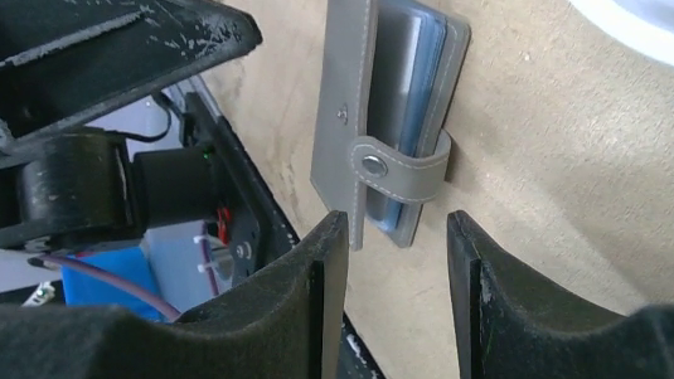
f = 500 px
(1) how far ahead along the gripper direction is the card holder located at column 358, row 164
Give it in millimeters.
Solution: about 34 millimeters
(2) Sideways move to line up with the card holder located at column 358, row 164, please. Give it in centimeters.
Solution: 1.5 centimeters left
